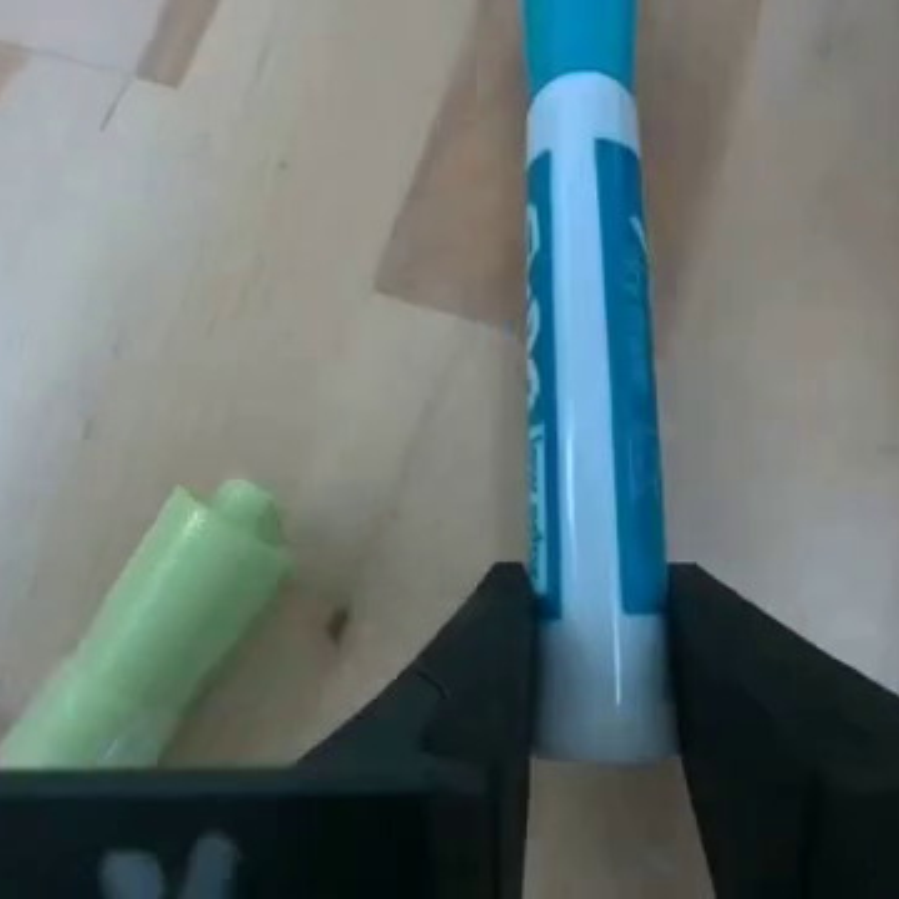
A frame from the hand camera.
dist the white Expo-labelled barrel seen at <598, 428> to the light-green highlighter seen at <146, 635>: 0.06 m
the white Expo-labelled barrel seen at <598, 428> long side: 0.09 m
depth at the white Expo-labelled barrel seen at <598, 428>: 0.10 m
